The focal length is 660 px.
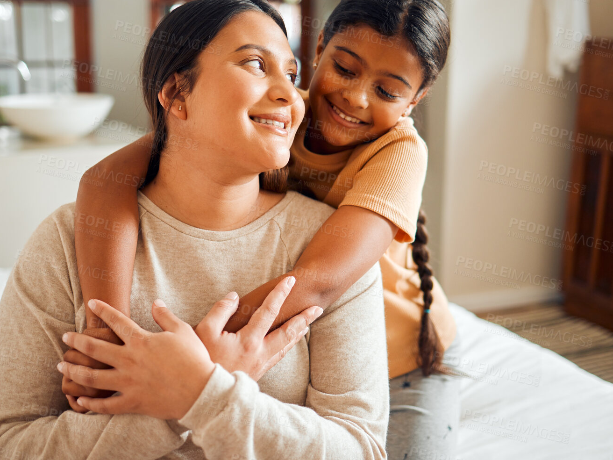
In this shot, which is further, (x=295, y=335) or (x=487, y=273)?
(x=487, y=273)

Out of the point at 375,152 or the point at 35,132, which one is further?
the point at 35,132

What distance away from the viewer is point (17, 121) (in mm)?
2986

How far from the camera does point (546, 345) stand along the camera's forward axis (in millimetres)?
3075

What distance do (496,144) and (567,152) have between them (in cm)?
44

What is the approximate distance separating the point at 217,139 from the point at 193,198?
0.40 ft

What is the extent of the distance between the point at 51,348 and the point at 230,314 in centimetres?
27

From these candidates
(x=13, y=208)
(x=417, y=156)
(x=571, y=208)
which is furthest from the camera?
(x=571, y=208)

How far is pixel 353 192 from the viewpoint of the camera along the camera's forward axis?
3.78ft

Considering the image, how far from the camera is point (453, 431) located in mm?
1381

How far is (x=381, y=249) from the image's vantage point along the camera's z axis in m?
1.10

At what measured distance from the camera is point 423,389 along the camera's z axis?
141 cm

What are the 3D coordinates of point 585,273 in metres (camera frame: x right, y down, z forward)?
(1.40, 0.22, 3.35)

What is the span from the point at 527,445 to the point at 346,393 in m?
0.66

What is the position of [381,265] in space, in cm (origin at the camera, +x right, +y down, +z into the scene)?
(16, 8, 142)

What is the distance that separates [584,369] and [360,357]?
7.13 feet

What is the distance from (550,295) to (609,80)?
1198 millimetres

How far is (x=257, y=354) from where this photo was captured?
92 centimetres

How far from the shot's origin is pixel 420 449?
1.32 metres

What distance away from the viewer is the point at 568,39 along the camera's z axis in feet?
10.5

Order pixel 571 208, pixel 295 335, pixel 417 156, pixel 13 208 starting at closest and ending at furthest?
pixel 295 335 → pixel 417 156 → pixel 13 208 → pixel 571 208

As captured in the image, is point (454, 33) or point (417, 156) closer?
point (417, 156)

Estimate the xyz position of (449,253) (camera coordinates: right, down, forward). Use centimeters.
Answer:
(73, 12, 337)
